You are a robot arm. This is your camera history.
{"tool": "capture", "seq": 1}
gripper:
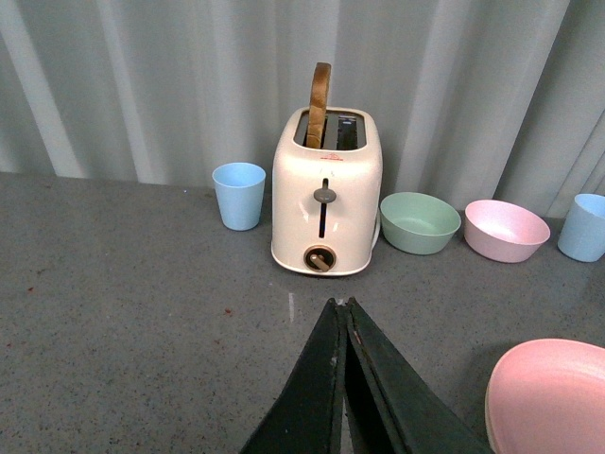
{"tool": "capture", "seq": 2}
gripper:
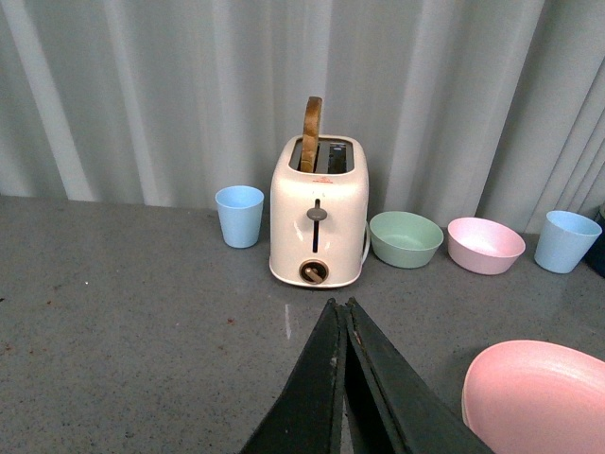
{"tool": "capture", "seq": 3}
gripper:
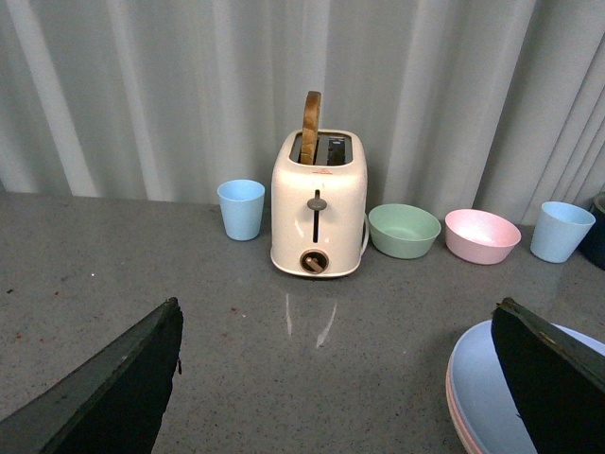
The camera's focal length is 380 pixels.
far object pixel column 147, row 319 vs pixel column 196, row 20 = pixel column 196, row 20
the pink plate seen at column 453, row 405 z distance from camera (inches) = 12.8
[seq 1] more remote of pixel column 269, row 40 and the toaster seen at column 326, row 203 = pixel column 269, row 40
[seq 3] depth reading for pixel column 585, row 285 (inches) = 22.6
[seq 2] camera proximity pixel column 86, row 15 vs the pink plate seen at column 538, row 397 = pink plate seen at column 538, row 397
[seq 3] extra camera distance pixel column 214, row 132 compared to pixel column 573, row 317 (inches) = 6.5
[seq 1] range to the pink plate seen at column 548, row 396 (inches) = 14.4
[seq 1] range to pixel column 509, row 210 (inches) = 24.0
